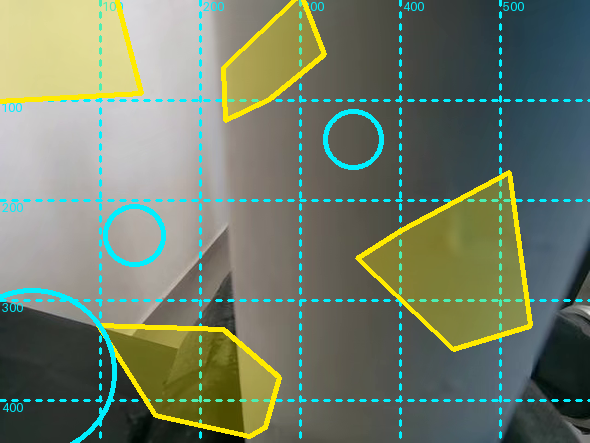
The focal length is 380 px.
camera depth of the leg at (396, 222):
5.1 cm
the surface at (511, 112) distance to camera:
4.6 cm
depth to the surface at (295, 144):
5.2 cm
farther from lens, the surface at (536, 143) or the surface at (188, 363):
the surface at (188, 363)
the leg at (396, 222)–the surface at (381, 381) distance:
2.7 cm
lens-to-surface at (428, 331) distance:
5.6 cm
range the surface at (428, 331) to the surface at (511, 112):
3.2 cm
